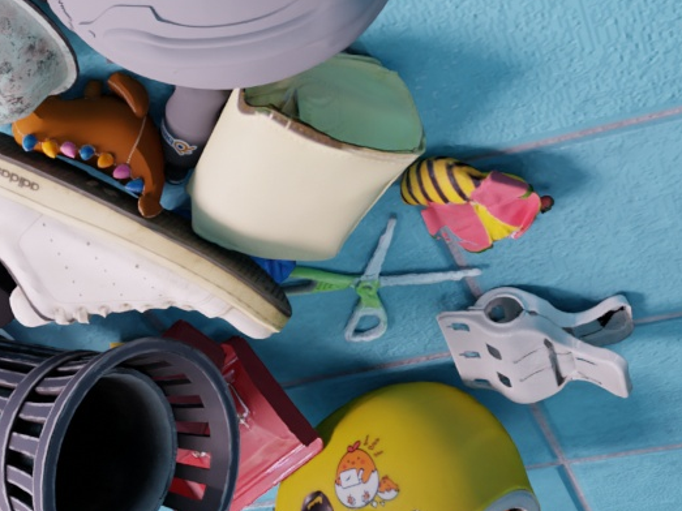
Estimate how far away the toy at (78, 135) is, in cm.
71.9
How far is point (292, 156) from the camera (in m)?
0.677
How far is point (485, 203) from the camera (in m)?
0.775
